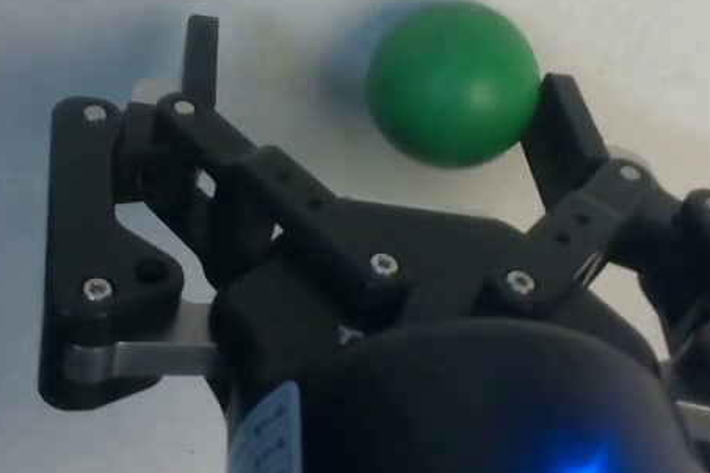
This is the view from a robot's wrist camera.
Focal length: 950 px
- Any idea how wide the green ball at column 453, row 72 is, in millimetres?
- 41 mm
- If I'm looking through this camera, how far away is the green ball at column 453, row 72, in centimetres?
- 23.0 cm
